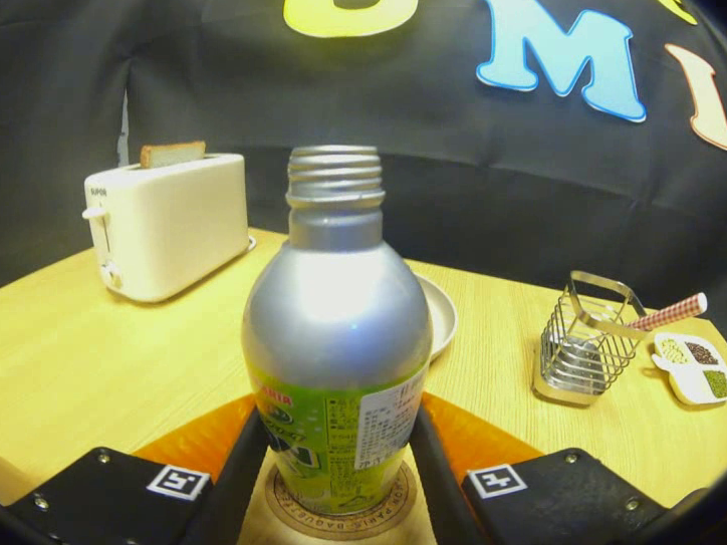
(1) The point at (165, 422) and the point at (96, 207): which is further from the camera?
Solution: The point at (96, 207).
(2) If I'm looking through this camera, how far away is the point at (311, 170), in mm?
Solution: 83 millimetres.
(3) Estimate the real-world distance between the point at (314, 129) and the point at (165, 422). Report lengths in mm.
Solution: 595 millimetres.
(4) what is distance of the point at (297, 64) to the camera
Report lengths in mm.
Solution: 524 millimetres.
(5) Depth reading at the point at (326, 376), in mm?
Solution: 82 millimetres.
(6) Depth check: which is nearer the camera, the point at (251, 358) or the point at (314, 129)?
Solution: The point at (251, 358).
